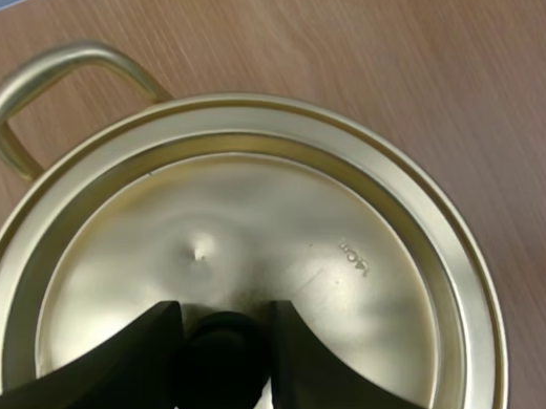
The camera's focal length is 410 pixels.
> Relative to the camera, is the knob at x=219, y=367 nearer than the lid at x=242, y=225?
yes
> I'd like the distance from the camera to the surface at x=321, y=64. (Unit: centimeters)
~20.4 cm
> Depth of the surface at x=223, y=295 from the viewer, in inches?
~5.5 in
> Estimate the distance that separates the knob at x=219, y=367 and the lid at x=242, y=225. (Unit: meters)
~0.048 m
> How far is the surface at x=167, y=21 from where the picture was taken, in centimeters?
~20.6 cm
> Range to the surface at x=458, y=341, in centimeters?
~12.8 cm
